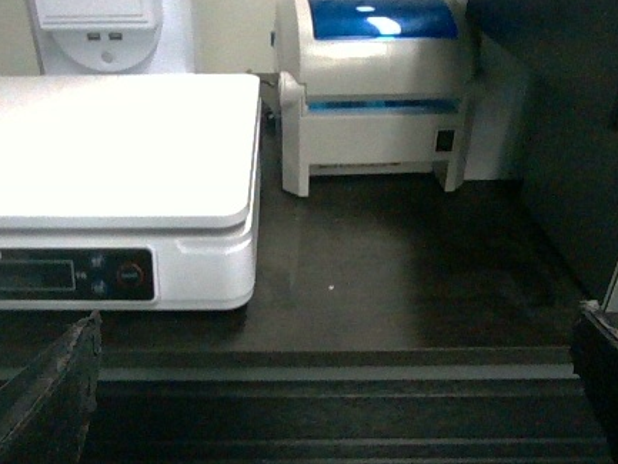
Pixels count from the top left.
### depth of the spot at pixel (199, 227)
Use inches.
About 14.2 inches.

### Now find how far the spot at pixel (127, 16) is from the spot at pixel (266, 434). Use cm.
About 43.9 centimetres.

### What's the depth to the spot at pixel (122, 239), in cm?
About 35.6 centimetres.

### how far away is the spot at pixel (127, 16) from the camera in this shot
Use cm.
About 58.9 centimetres.

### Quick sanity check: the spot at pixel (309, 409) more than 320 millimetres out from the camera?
Yes.

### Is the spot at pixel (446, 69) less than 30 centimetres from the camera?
No.

